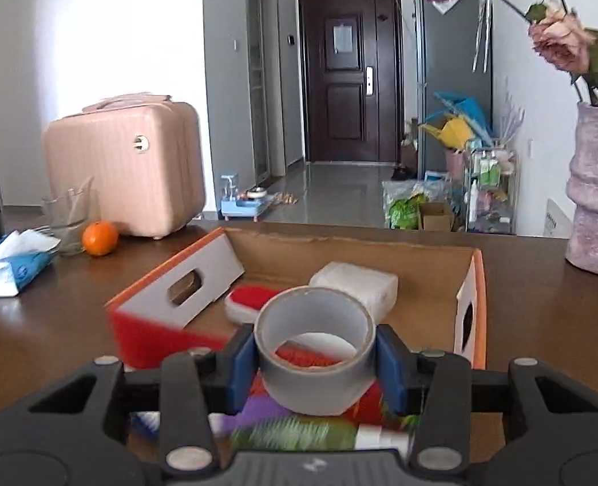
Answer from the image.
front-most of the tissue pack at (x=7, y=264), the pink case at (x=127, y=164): the tissue pack
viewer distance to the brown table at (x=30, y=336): 0.45 m
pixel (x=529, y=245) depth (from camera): 0.63 m
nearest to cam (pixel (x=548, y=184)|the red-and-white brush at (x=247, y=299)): the red-and-white brush at (x=247, y=299)
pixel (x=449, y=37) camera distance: 2.70 m
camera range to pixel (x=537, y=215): 1.60 m
